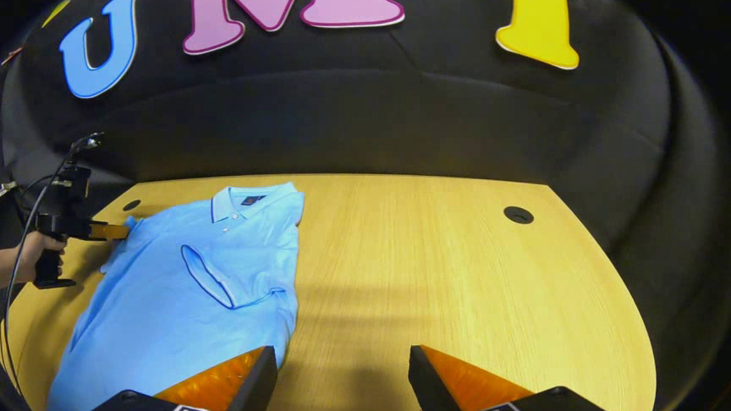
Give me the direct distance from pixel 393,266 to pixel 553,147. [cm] 44 centimeters or so.
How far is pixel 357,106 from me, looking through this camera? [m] The camera is 0.43 meters from pixel 357,106.
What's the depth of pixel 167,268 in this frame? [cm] Maybe 31 centimeters.
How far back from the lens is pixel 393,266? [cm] 31 centimeters from the camera.
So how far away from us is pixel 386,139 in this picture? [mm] I'd estimate 486 millimeters.
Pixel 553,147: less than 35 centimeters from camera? no
